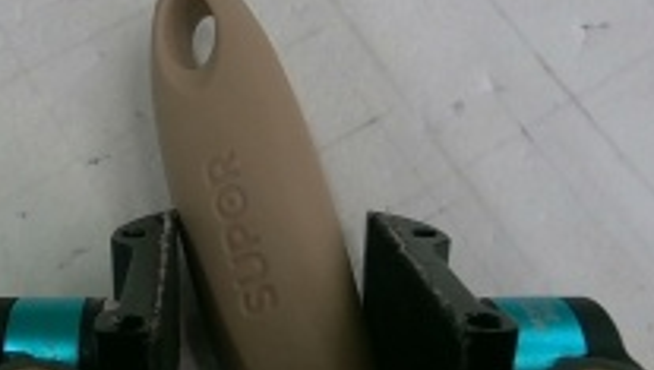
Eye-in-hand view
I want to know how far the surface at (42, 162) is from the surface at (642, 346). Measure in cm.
approximately 10.2 centimeters
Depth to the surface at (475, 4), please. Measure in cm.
approximately 13.5 centimeters
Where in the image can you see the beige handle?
(276, 295)
